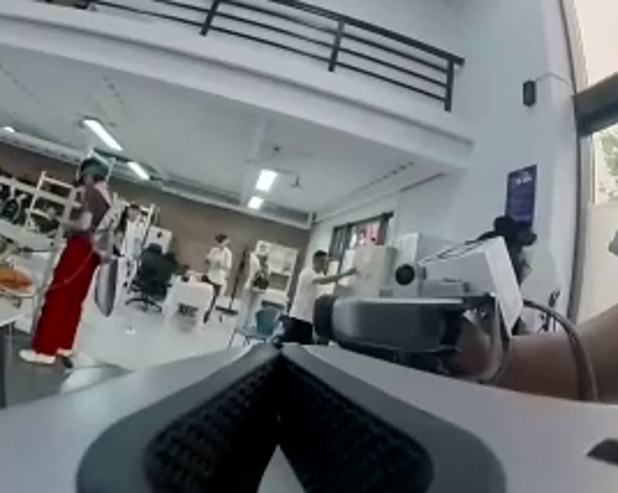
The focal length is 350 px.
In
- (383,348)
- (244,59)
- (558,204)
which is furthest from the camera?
(244,59)

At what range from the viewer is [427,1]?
11.471 ft

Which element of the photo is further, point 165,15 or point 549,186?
point 165,15

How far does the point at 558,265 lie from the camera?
209.7cm

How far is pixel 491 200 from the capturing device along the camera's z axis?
271.1 cm

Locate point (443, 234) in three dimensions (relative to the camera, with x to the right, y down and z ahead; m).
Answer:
(1.285, -0.084, 3.296)

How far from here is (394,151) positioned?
3.13 m

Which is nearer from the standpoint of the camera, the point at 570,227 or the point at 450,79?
the point at 570,227

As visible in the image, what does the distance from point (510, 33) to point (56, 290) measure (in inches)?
172.56

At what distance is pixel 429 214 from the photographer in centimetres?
360.6

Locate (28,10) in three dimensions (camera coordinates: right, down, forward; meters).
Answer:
(-2.698, -2.169, 2.225)

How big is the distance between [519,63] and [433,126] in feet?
3.09

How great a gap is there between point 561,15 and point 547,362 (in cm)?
349.5

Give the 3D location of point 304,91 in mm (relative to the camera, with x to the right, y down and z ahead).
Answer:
(-24, -1361, 2870)

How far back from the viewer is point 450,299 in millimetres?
254

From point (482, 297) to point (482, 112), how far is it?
132.64 inches

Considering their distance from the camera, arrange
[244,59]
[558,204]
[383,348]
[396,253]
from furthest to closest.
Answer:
[396,253]
[244,59]
[558,204]
[383,348]

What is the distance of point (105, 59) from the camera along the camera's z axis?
2.51 metres

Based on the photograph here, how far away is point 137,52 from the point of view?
2.57 metres

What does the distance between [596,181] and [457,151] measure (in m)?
1.30

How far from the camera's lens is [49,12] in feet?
7.48

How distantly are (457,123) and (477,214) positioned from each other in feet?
3.00

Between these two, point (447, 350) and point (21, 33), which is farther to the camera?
point (21, 33)
